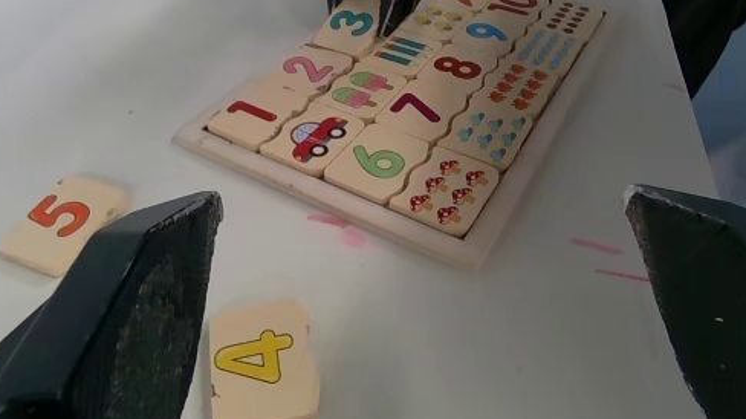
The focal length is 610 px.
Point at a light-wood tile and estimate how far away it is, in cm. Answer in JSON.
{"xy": [51, 237], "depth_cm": 20.5}
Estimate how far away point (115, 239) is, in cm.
7.3
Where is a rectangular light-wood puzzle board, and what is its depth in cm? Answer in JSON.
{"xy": [418, 132], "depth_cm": 25.3}
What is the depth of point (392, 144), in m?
0.247
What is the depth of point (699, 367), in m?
0.083
